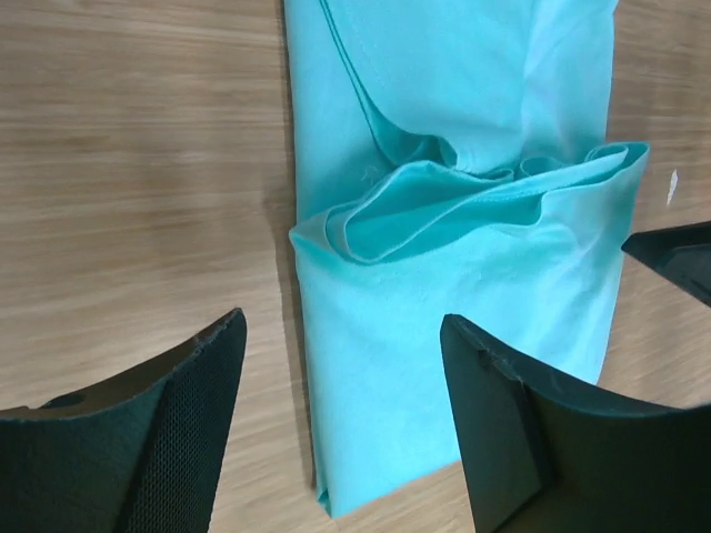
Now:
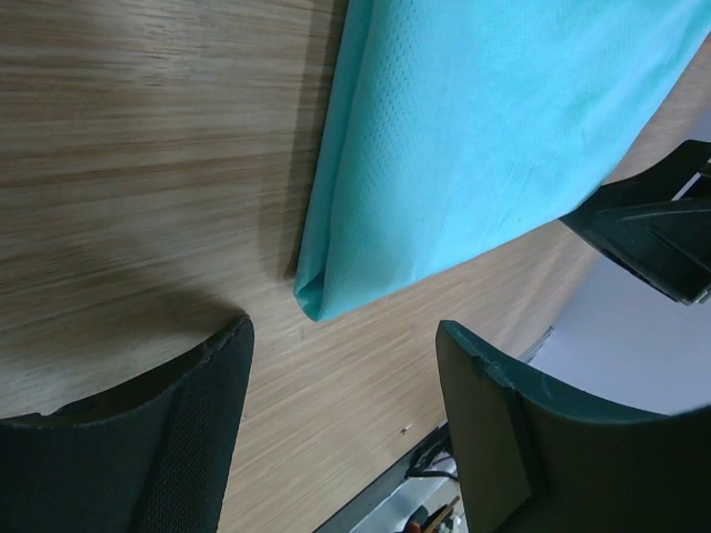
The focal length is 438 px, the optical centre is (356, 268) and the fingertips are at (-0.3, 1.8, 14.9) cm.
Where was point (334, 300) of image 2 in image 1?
[339, 494]
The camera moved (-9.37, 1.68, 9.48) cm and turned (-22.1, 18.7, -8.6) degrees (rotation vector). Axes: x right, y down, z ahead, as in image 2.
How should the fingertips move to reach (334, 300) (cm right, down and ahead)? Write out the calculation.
Same point in image 1: (339, 494)
Lens distortion: small
Without the rotation = (339, 494) rotated by (22.1, -18.7, 8.6) degrees = (177, 301)
Shift in x = 177 - 334 = -157 px
Pixels from centre = 177 - 356 = -179 px
Depth = (focal length * move right - pixels from centre * move ahead) / shift = (438 * (-9.37) - (-179) * 9.48) / (-157) = (-4104.06 - (-1696.92)) / (-157) = -2407.14 / (-157) = 15.3 cm
Right of the camera = (x - centre x) * depth / focal length = (334 - 356) * 15.3 / 438 = -0.8 cm
Down from the camera = (y - centre y) * depth / focal length = (300 - 268) * 15.3 / 438 = 1.1 cm
Offset = (right, down, depth) - fingertips = (-0.8, 1.1, 15.3) - (-0.3, 1.8, 14.9) = (-0.5, -0.7, 0.4) cm
Between the fingers? maybe
